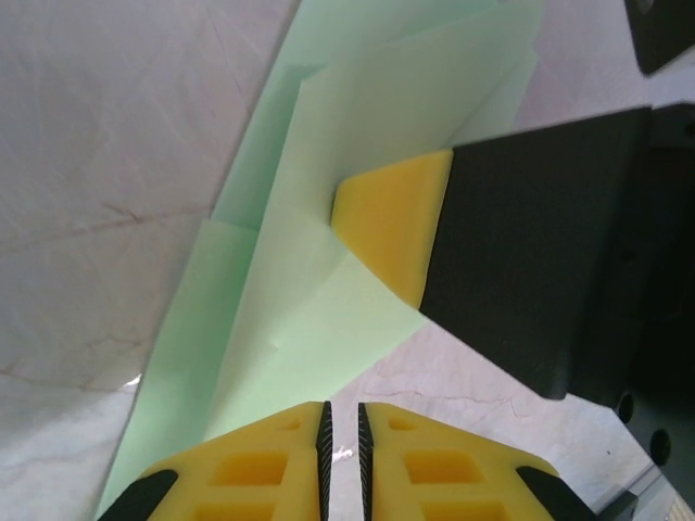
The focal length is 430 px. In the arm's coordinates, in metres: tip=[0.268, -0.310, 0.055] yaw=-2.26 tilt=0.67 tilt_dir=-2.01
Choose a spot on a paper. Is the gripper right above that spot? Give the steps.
Paper: at (167, 423)
Going straight down, the gripper lands at: (264, 356)
Offset right in the picture ≈ -0.027 m
Offset up in the picture ≈ -0.011 m
Picture right, in the arm's axes = (cos(yaw), sin(yaw)) = (cos(-2.26), sin(-2.26)) = (-0.636, -0.772)
Picture up, in the arm's axes = (-sin(yaw), cos(yaw)) = (0.772, -0.636)
Move = offset right * picture right + offset up * picture up = -0.027 * (-0.636, -0.772) + (-0.011) * (0.772, -0.636) = (0.009, 0.028) m
New position = tip + move = (0.268, -0.310) + (0.009, 0.028) = (0.277, -0.282) m
Distance to move = sqrt(0.009^2 + 0.028^2) = 0.029 m
Lined up (within 0.02 m)? 0.029 >= 0.02, so no
